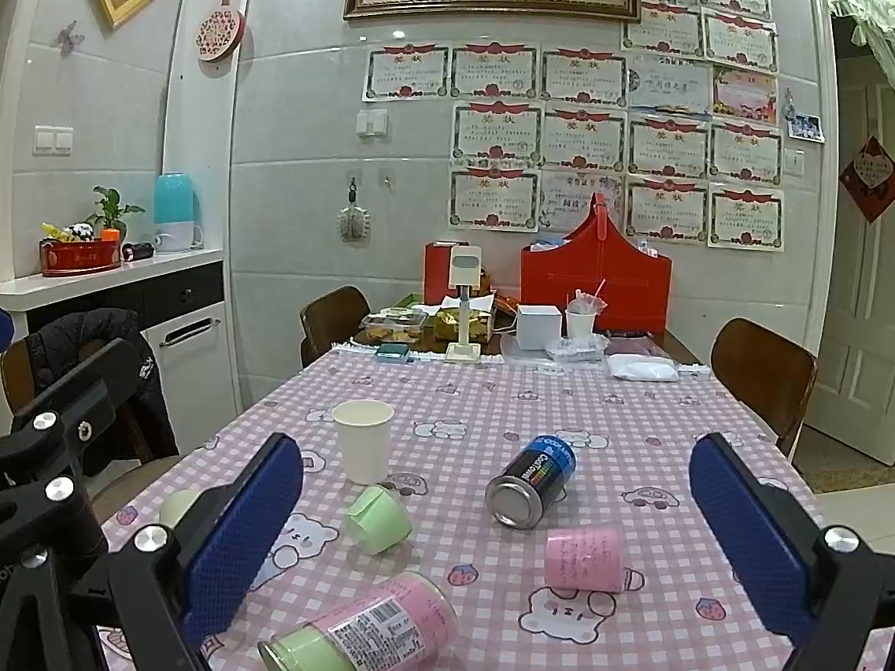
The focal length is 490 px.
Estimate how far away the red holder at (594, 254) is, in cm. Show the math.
Actual span ≈ 41.0 cm
Edge pixels: (521, 257), (670, 264)
Span in the image = sqrt((670 - 521)^2 + (264 - 257)^2) = 149 px
Distance from the camera = focal length * actual span / span in the image = 490 * 41.0 / 149 = 134.8 cm
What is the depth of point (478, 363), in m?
1.00
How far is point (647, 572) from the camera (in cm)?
39.8
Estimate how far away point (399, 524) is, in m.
0.41
